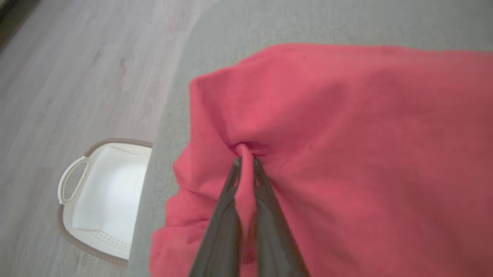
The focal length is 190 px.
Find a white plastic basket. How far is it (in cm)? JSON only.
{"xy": [98, 211], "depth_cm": 44.8}
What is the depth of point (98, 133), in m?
0.687
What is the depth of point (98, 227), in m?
0.430
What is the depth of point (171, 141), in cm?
17.9
